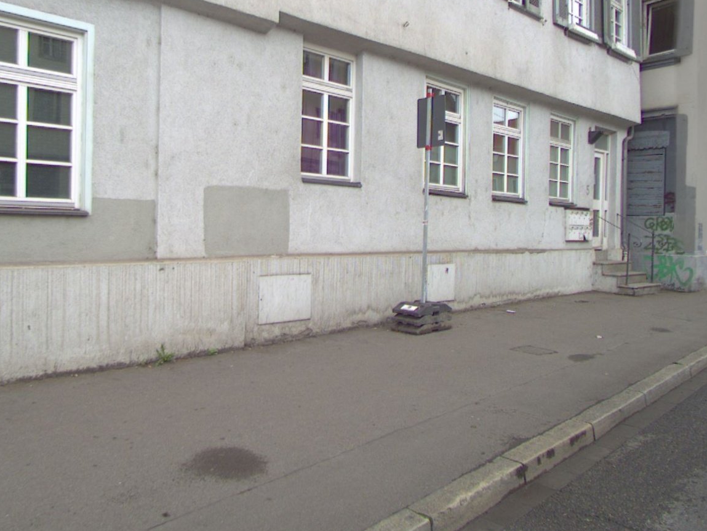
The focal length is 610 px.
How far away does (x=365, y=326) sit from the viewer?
7.99m

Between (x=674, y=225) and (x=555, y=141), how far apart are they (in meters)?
4.36

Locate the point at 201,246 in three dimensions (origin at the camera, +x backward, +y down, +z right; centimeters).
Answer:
(-619, -19, -158)

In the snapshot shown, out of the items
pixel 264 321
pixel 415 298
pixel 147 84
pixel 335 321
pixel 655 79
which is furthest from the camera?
pixel 655 79

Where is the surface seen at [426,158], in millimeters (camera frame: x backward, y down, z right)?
(-8371, -1378, 947)

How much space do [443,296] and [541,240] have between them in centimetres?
338

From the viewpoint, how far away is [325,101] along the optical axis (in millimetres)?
7689

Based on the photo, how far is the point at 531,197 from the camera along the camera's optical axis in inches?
453

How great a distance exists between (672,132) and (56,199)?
45.6ft

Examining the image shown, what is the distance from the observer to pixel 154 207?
5763 millimetres

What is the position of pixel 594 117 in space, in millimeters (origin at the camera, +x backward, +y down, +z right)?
(-13406, -2949, 4857)

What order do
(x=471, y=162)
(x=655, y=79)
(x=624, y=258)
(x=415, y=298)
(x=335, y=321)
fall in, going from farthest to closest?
(x=655, y=79) > (x=624, y=258) > (x=471, y=162) > (x=415, y=298) > (x=335, y=321)

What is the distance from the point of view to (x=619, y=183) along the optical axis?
14636 millimetres

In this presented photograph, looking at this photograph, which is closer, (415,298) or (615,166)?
(415,298)

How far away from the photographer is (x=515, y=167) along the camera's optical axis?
11.4 meters

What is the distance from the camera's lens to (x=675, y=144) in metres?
14.8

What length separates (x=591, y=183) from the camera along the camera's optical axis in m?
13.4

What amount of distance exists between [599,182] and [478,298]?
6043mm

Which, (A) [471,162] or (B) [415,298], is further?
(A) [471,162]

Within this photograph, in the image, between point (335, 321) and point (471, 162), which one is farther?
point (471, 162)

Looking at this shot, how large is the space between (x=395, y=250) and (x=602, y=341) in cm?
267

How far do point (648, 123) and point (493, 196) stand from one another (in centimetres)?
674

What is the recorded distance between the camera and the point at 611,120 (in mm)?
14039
